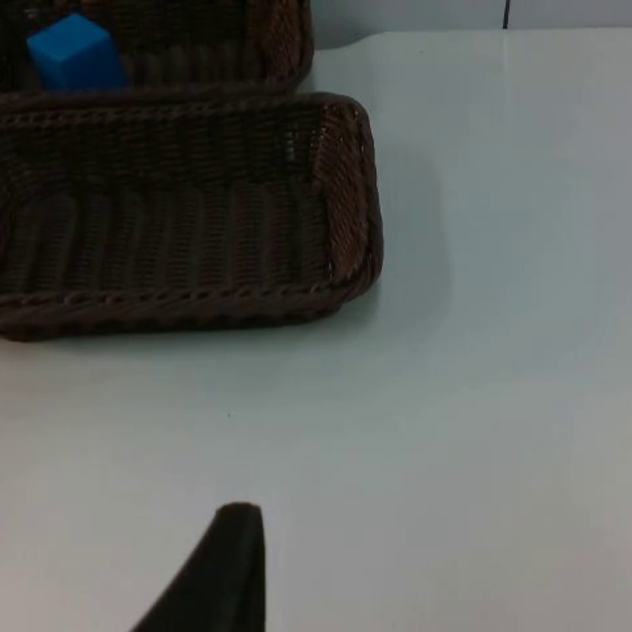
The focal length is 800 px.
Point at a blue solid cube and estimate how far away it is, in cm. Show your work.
Pixel: (73, 53)
Opposite edges: (39, 72), (115, 45)
Size in the image = √((115 − 39)² + (72 − 45)²) = 81 px
Physical size ≈ 6.3 cm
Depth = focal length × physical size / size in the image = 800 × 6.3 / 81 = 62.2 cm
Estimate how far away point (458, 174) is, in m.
0.592
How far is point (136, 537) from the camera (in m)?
0.424
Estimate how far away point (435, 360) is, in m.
0.483
